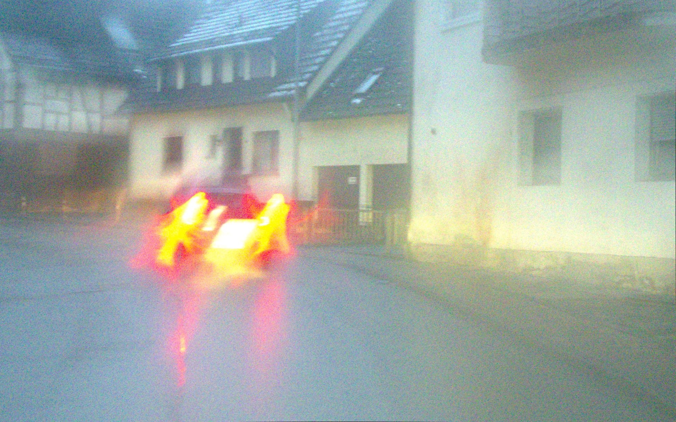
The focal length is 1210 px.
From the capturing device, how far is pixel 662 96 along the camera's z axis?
1656 centimetres

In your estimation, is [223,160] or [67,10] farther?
[67,10]

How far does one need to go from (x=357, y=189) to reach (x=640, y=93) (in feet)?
56.2

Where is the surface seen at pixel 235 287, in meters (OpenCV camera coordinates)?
(-1.64, 1.32, 19.69)

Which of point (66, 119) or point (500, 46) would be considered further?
point (66, 119)

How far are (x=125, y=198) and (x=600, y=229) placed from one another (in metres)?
29.8

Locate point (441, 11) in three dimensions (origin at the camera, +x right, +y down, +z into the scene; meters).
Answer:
(1.97, -3.61, 22.46)

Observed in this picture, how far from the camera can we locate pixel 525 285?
733 inches

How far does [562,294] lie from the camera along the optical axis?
16.9m

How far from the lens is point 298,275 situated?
65.4 ft

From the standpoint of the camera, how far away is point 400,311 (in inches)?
589

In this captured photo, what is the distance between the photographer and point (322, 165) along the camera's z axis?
115 ft

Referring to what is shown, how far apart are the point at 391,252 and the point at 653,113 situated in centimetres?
854

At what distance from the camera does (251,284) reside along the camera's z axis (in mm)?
19730

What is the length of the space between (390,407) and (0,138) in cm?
3755

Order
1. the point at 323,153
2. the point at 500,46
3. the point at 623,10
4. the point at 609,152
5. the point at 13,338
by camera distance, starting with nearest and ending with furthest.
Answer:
the point at 13,338
the point at 623,10
the point at 609,152
the point at 500,46
the point at 323,153

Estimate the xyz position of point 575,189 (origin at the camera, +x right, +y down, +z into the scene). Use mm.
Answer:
(3637, -270, 18308)

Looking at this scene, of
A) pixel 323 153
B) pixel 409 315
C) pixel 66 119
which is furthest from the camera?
pixel 66 119

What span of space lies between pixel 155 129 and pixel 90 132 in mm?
3077

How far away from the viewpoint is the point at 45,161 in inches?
1702

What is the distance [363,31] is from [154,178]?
10.8 metres

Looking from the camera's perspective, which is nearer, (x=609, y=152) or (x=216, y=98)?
(x=609, y=152)

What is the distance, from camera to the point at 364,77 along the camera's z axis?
34.7 metres
